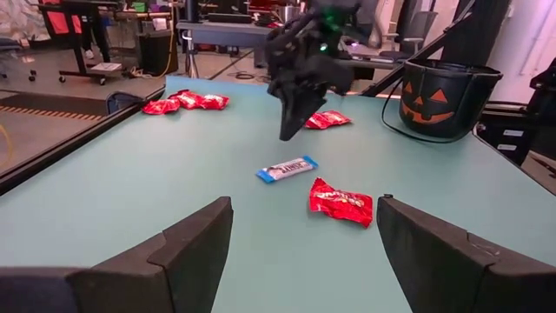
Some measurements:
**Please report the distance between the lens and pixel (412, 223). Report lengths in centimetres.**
Pixel (412, 223) sits about 8.2 centimetres away.

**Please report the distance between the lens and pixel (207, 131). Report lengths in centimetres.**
Pixel (207, 131) sits about 52.9 centimetres away.

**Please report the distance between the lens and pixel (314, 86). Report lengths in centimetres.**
Pixel (314, 86) sits about 37.5 centimetres away.

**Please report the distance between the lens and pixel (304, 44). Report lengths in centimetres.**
Pixel (304, 44) sits about 38.0 centimetres away.

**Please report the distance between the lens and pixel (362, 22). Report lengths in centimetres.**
Pixel (362, 22) sits about 38.1 centimetres away.

